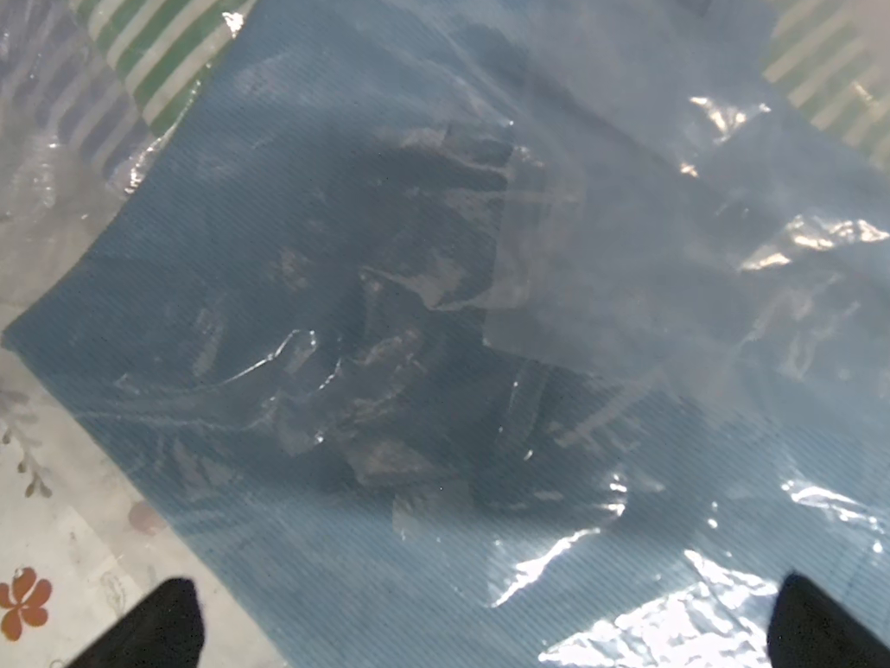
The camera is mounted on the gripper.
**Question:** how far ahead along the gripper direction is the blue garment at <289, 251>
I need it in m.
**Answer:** 0.107 meters ahead.

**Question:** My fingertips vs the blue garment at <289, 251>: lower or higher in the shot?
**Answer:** The fingertips are lower in the shot.

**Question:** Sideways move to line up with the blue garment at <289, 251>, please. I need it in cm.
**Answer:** About 6.2 centimeters left, I think.

